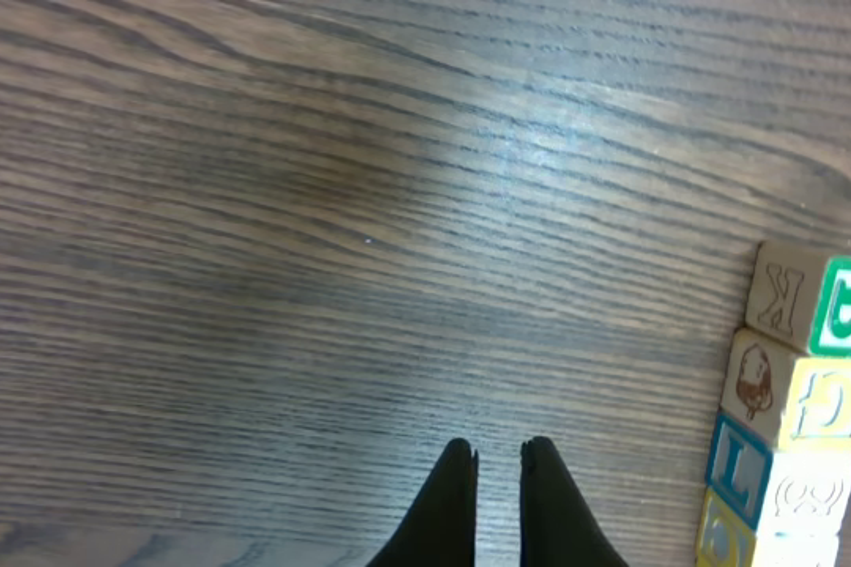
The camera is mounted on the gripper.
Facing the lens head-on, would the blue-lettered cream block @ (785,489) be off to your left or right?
left
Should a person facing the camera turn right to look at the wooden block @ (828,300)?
no
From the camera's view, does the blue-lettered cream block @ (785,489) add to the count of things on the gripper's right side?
yes
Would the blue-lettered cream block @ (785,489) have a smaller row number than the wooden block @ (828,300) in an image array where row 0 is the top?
no
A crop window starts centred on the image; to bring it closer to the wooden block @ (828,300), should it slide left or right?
right
